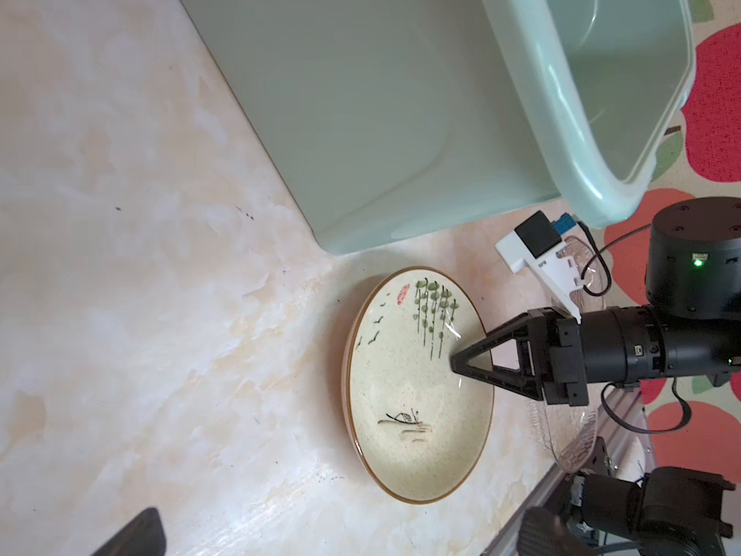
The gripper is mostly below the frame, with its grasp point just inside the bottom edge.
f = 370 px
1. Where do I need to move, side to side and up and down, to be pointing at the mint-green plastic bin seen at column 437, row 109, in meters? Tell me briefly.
Roughly 0.043 m to the right and 0.090 m up.
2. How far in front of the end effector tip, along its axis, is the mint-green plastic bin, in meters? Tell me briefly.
0.116 m more.
